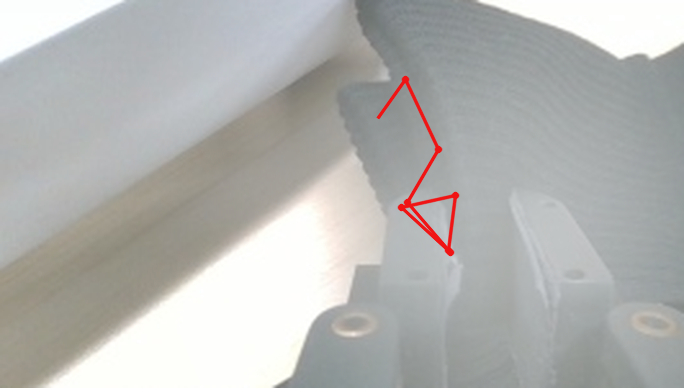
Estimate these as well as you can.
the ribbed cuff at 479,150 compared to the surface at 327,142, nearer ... The ribbed cuff at 479,150
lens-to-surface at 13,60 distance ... 7 cm
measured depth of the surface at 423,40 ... 10 cm
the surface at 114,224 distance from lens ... 14 cm
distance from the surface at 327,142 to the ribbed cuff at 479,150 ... 6 cm
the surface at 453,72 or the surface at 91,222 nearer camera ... The surface at 453,72
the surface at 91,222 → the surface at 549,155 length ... 11 cm
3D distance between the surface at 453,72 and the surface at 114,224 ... 9 cm
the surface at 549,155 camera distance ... 12 cm
